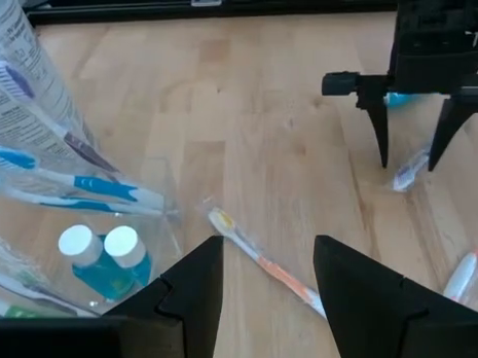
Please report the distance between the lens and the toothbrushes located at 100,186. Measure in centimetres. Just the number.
24.0
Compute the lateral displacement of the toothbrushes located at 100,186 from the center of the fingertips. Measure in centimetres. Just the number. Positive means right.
-10.9
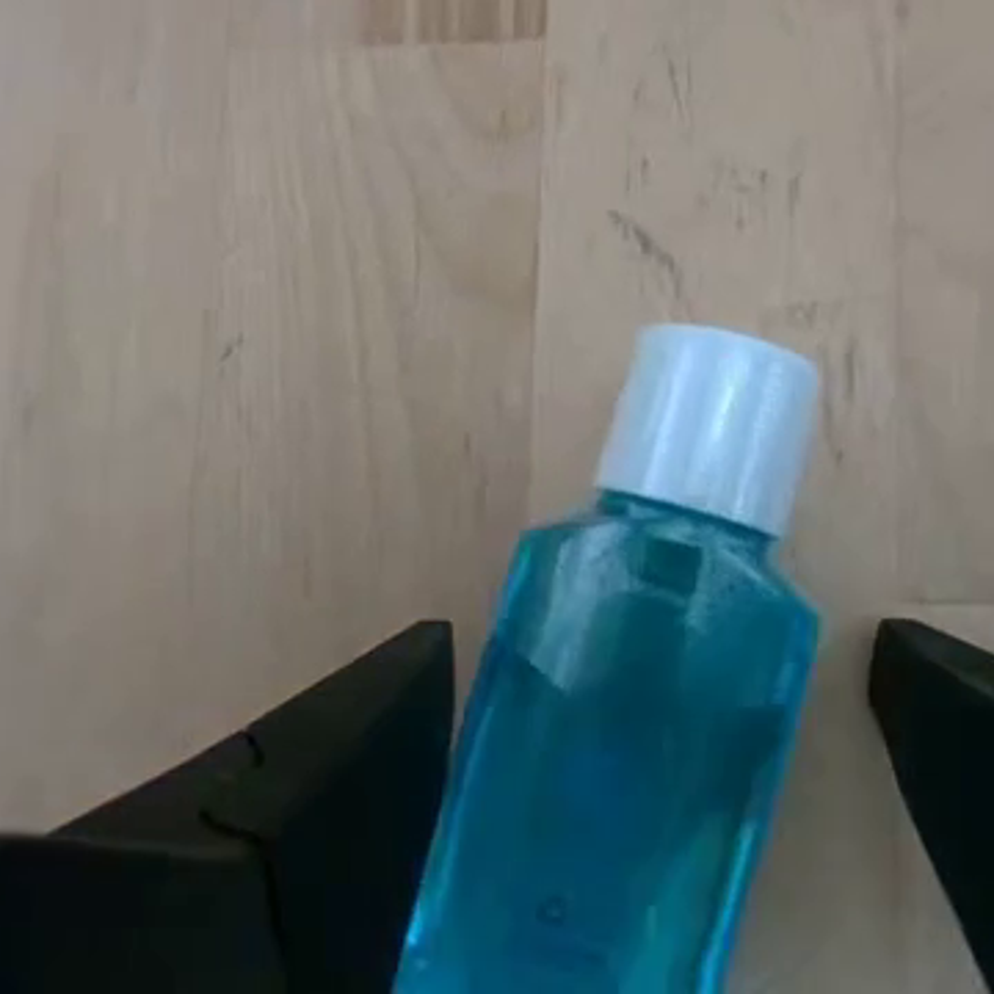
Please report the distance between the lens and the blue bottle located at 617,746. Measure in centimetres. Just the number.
9.2
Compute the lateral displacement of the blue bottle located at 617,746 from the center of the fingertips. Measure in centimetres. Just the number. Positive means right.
-0.6
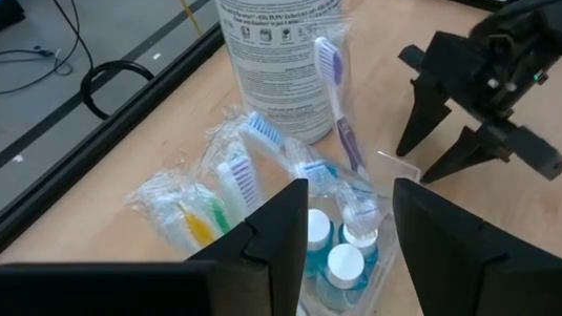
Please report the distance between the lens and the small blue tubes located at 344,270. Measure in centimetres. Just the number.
19.9
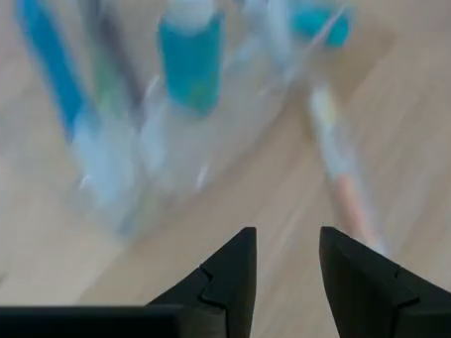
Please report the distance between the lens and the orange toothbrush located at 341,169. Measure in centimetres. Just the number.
22.5
